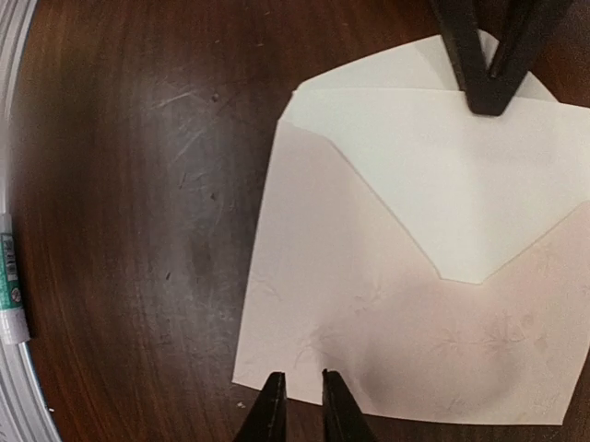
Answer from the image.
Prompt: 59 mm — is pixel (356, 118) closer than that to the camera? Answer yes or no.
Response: No

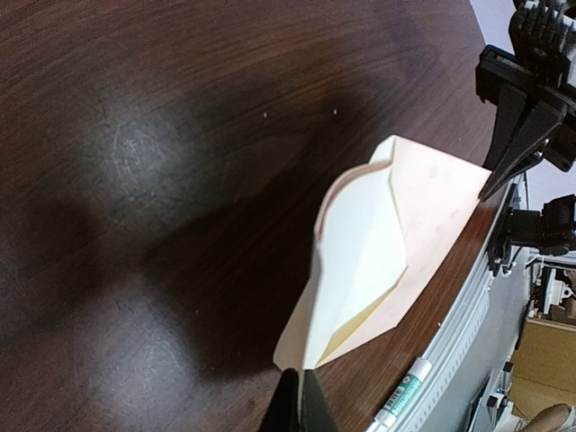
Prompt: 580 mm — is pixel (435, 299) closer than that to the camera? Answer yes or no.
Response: Yes

